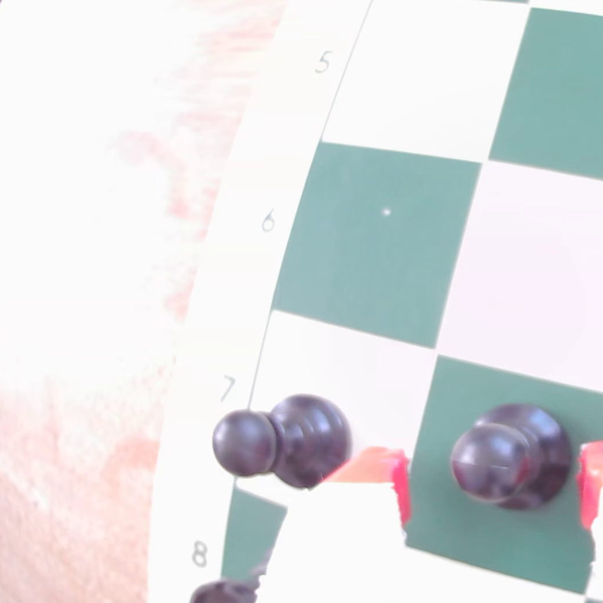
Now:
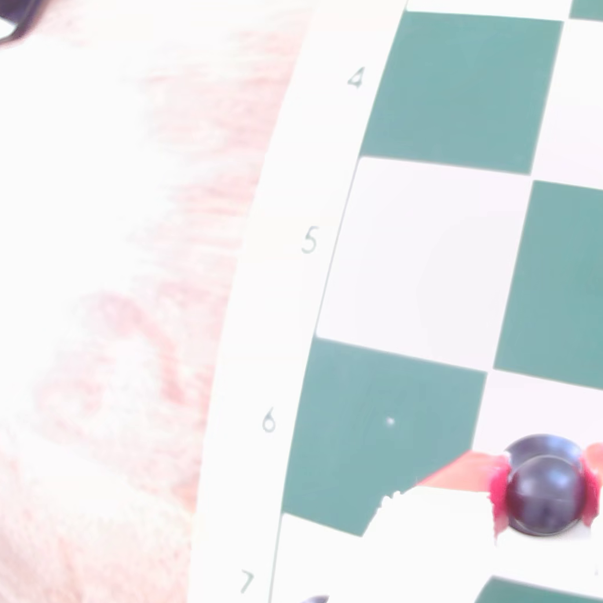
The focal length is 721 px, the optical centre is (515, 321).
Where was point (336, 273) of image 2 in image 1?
[346, 87]
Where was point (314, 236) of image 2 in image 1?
[328, 59]
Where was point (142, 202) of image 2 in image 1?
[170, 50]
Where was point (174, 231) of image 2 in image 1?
[197, 69]
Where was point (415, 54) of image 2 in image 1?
out of view
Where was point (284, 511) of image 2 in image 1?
[274, 308]
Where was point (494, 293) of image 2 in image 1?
[492, 96]
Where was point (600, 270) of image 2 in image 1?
[592, 76]
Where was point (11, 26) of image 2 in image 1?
out of view
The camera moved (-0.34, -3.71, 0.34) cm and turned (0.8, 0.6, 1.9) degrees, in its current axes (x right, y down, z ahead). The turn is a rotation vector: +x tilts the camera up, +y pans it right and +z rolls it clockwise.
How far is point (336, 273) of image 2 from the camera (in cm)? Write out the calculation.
Match in image 1: (346, 87)
Lens distortion: too large to triangulate
Estimated depth ~ 13.8 cm
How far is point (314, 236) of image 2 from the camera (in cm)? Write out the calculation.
Match in image 1: (328, 59)
Lens distortion: too large to triangulate
Estimated depth ~ 14.0 cm
